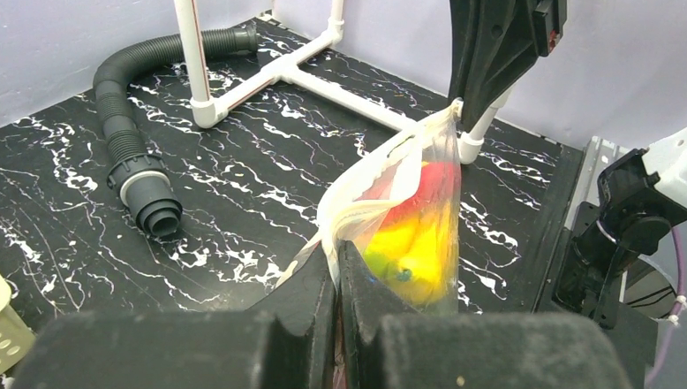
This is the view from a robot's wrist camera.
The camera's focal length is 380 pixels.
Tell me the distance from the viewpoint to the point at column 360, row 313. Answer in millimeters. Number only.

77

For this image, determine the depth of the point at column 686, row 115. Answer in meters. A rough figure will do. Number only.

0.60

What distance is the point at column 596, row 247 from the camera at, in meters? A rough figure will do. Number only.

0.46

